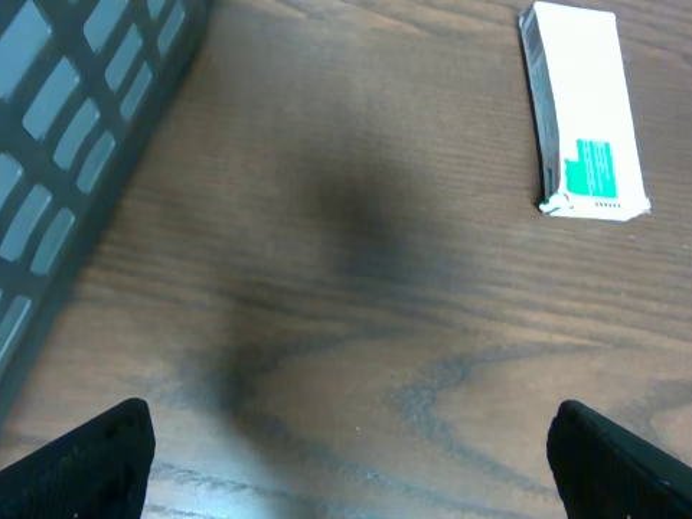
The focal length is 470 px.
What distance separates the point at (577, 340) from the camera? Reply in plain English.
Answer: The point at (577, 340) lies at roughly 9 inches from the camera.
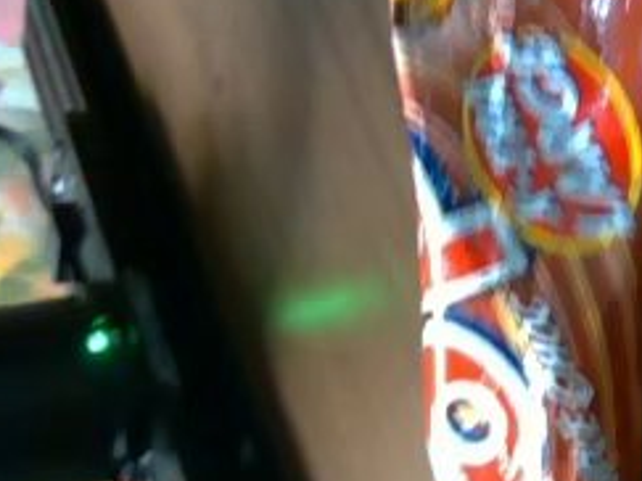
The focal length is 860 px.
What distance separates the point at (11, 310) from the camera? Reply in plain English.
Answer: The point at (11, 310) lies at roughly 12 inches from the camera.
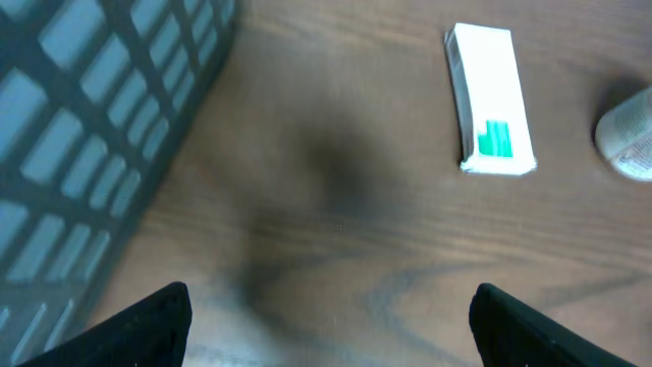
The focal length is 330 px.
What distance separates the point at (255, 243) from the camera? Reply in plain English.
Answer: The point at (255, 243) lies at roughly 9 inches from the camera.
